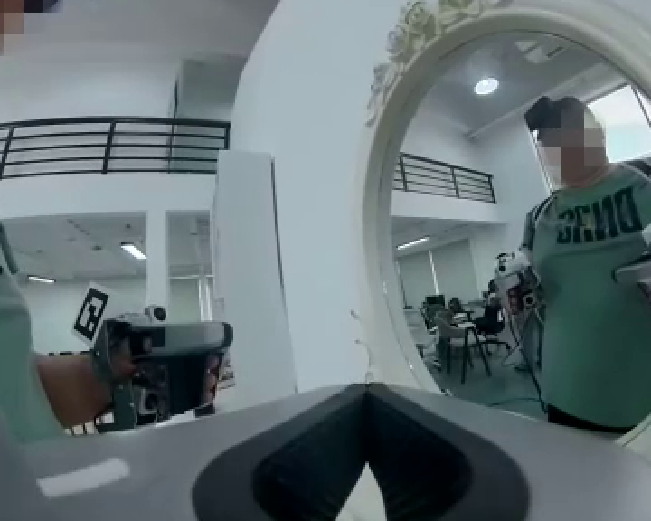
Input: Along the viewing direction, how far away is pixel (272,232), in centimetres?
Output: 119 cm
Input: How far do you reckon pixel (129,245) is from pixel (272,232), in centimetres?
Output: 368 cm
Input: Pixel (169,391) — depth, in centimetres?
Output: 27 cm
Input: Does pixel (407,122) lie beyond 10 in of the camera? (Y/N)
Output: Y
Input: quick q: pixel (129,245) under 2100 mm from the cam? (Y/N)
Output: N
